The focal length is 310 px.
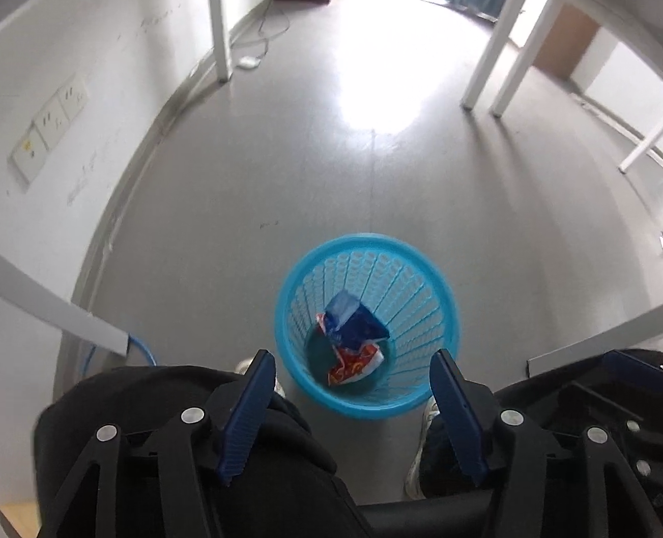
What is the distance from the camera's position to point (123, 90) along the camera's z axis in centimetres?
59.6

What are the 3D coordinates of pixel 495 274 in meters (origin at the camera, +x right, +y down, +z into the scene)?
(0.435, 0.013, 0.750)

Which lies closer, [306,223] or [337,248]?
[337,248]

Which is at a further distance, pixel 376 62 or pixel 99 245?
pixel 376 62

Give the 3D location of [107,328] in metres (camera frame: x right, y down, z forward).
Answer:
(-0.449, 0.112, 0.499)

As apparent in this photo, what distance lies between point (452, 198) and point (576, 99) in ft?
6.324

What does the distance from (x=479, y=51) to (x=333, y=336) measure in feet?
6.746

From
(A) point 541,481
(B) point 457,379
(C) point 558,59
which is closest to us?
(A) point 541,481

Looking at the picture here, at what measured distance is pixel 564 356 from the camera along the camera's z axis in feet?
1.698

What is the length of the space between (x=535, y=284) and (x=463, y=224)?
0.275 metres

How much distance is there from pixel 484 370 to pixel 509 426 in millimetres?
672

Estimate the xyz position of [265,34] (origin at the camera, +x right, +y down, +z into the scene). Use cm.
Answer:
(-36.1, -120.5, 125.5)

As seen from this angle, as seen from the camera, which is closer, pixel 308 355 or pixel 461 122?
pixel 308 355

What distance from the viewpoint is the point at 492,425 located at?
0.071 meters

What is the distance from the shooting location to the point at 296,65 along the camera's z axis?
1106 millimetres

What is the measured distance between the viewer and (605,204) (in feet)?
3.244

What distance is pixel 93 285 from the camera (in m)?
0.617

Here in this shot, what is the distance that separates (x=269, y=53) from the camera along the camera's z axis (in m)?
1.150

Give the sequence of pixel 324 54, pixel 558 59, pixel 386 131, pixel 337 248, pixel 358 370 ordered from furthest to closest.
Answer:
1. pixel 558 59
2. pixel 324 54
3. pixel 386 131
4. pixel 358 370
5. pixel 337 248

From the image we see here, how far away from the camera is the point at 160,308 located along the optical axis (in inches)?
24.78

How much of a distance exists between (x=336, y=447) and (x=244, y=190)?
25.60 inches

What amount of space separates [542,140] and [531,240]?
26.14 inches

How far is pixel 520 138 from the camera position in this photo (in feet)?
3.496
